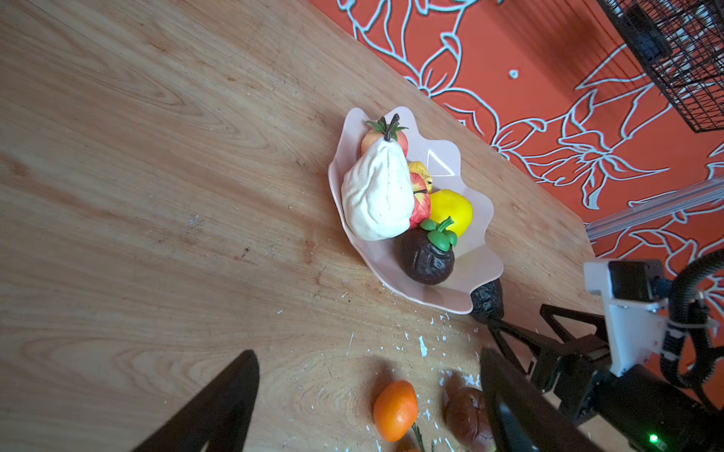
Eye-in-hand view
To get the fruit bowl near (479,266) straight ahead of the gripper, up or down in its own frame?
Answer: It's down in the gripper's frame.
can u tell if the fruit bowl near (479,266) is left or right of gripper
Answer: Right, as far as I can tell.
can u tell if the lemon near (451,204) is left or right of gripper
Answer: Right, as far as I can tell.
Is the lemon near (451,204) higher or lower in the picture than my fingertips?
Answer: The lemon near (451,204) is higher in the picture.
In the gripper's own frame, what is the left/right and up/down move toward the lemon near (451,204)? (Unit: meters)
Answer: Move 0.105 m right and 0.038 m down.
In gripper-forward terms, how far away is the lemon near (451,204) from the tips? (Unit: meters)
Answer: That'd be 0.223 m.
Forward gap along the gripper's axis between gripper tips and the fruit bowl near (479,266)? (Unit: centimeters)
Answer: About 19.6 cm.
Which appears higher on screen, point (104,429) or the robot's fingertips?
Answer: In the picture, the robot's fingertips appear higher than point (104,429).
